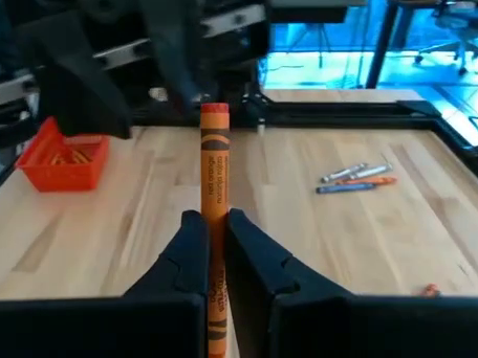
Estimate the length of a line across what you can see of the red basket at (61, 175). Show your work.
True size ≈ 12.2 cm
Opposite edges: (27, 147), (101, 173)
Size in pixels = √((101 - 27)² + (173 - 147)²) = 78 px
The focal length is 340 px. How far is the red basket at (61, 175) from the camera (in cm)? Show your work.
Distance = focal length × true size / size in pixels = 340 × 12.2 / 78 = 53.2 cm
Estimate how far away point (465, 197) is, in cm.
46.6
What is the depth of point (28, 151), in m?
0.511
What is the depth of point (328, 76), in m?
2.978
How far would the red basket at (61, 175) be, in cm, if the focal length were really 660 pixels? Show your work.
Distance = focal length × true size / size in pixels = 660 × 12.2 / 78 = 103.2 cm
